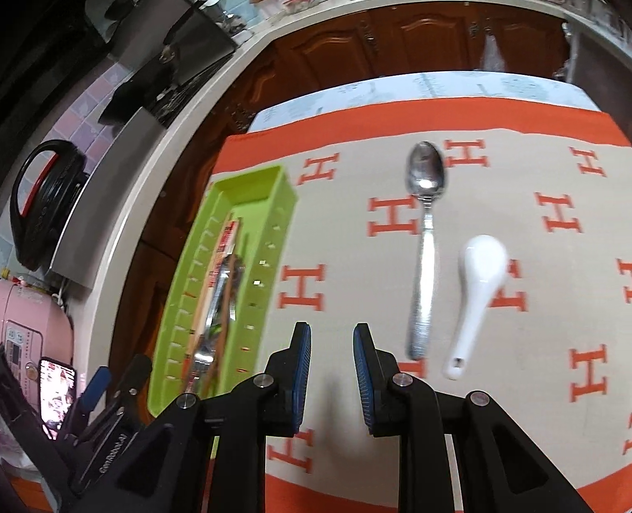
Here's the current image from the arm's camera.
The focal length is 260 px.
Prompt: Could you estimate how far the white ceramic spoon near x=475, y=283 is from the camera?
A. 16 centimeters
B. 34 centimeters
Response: A.

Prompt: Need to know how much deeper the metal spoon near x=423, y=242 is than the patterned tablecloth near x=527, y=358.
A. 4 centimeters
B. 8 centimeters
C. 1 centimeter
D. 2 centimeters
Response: B.

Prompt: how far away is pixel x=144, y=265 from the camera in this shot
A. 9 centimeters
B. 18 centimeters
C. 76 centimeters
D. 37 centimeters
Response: D.

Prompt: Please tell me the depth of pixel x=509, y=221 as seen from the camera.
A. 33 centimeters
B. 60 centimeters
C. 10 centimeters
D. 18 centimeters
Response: D.

